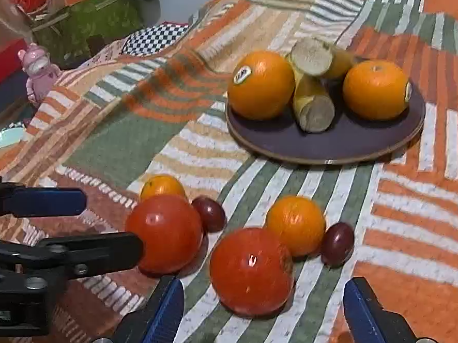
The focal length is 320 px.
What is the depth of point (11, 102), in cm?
75.3
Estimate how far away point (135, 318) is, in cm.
8.8
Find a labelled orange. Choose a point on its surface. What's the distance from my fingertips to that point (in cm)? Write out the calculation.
Where the fingertips would meet: at (264, 294), depth ≈ 12.9 cm
Labelled orange: at (298, 221), depth ≈ 18.4 cm
Ahead = object depth - fingertip depth = 18.4 - 12.9 = 5.5 cm
Right of the fingertips ≈ 2.0 cm
Down from the fingertips ≈ -2.8 cm
Total distance = sqrt(ahead^2 + right^2 + down^2) = sqrt(5.5^2 + 2.0^2 + (-2.8)^2) = 6.5 cm
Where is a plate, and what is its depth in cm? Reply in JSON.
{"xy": [352, 139], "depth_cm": 26.2}
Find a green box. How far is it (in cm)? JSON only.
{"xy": [103, 18], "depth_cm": 118.8}
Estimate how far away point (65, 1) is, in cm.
98.3
